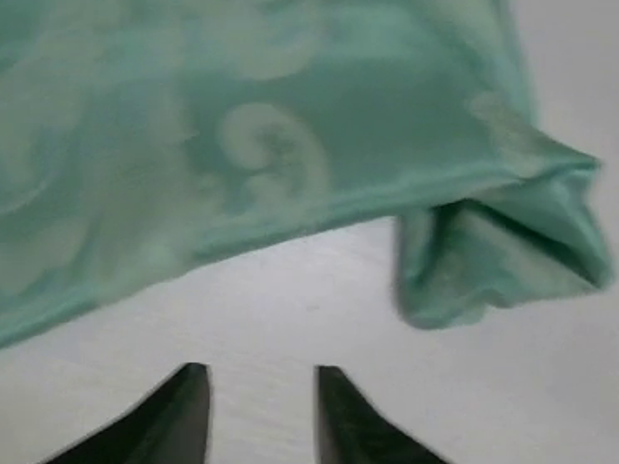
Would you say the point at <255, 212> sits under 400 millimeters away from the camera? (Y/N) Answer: Y
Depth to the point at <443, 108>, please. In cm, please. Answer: Depth: 32.7 centimeters.
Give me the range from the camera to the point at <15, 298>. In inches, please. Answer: 9.9 inches, roughly.
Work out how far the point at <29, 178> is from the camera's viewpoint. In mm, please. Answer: The point at <29, 178> sits about 258 millimeters away.
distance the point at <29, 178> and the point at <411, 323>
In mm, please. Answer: Around 196 millimeters.
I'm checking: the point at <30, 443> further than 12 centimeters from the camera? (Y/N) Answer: Y
